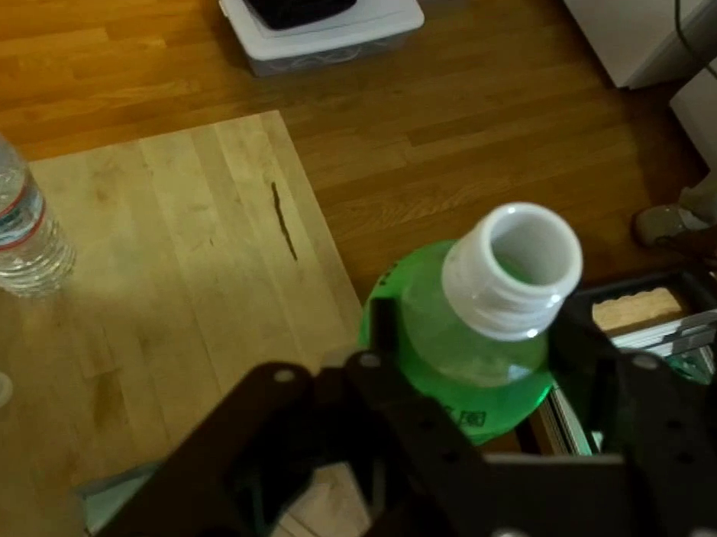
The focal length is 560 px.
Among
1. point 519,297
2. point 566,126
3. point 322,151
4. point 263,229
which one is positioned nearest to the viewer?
point 519,297

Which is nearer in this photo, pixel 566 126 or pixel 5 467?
pixel 5 467

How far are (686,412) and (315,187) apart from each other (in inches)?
60.23

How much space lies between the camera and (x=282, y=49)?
157.9 cm

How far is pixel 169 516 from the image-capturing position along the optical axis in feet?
0.268

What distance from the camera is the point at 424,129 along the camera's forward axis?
5.775ft

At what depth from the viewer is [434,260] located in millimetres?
157

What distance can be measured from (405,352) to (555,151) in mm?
1853

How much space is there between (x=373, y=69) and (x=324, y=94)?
202 mm

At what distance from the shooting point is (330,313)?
0.493 metres

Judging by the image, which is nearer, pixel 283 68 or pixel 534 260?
pixel 534 260

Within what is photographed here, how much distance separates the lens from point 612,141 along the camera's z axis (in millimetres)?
1917

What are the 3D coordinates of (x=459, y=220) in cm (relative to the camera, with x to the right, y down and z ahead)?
(30.0, -14.4, 166.0)

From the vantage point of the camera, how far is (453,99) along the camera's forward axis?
183.2cm

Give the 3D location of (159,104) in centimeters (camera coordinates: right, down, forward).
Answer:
(-55.1, -45.6, 156.1)

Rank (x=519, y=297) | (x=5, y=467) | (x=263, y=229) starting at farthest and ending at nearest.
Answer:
(x=263, y=229)
(x=5, y=467)
(x=519, y=297)

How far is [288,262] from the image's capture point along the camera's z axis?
0.505 metres

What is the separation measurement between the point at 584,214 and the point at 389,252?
678 millimetres

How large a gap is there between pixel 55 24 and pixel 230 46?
1.570 feet

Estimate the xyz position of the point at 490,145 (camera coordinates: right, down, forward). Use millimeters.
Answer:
(424, -396, 1794)

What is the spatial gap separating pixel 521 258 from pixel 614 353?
0.031 m

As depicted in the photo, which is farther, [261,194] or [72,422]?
[261,194]

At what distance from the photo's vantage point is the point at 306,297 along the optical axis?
495 mm
